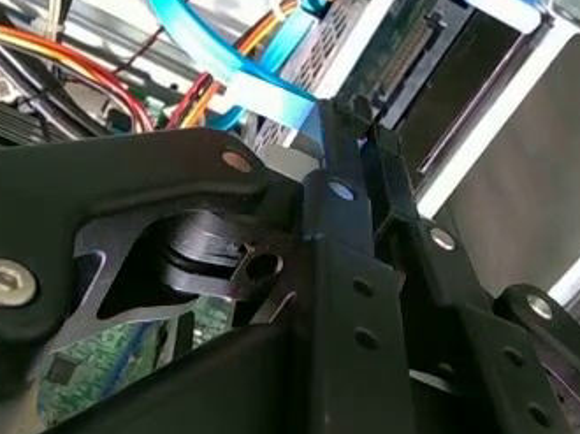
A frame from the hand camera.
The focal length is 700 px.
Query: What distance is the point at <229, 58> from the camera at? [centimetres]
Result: 16.8 cm
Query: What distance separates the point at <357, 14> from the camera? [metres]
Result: 0.170 m
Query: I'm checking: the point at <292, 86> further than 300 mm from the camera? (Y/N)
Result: N
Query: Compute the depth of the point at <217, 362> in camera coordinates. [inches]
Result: 3.2 in
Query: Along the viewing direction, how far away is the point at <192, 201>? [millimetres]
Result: 103 mm
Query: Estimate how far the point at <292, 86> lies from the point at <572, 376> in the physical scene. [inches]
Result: 3.8 in
